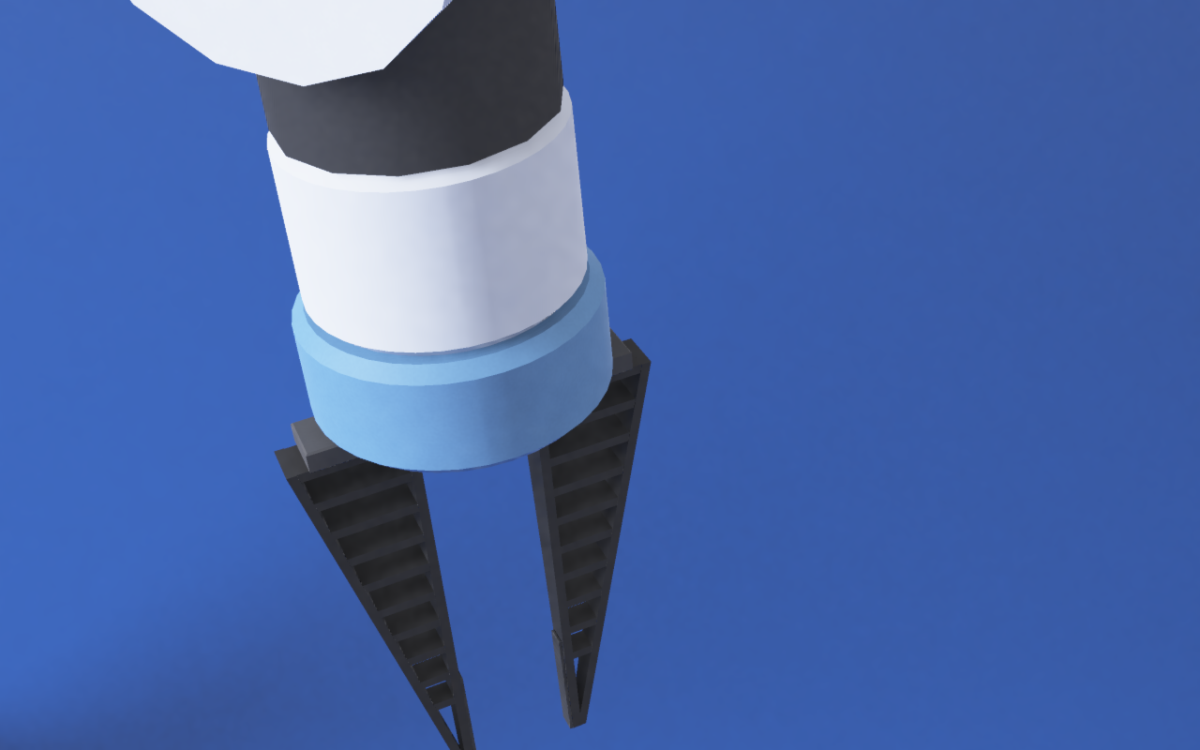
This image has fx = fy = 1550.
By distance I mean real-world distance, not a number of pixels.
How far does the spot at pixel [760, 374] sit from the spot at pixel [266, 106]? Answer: Around 74.1cm.
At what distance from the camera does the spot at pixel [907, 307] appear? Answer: Around 111.6cm.
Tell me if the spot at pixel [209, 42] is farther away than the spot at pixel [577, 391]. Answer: Nope.
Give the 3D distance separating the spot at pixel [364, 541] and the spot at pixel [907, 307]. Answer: Around 77.6cm.
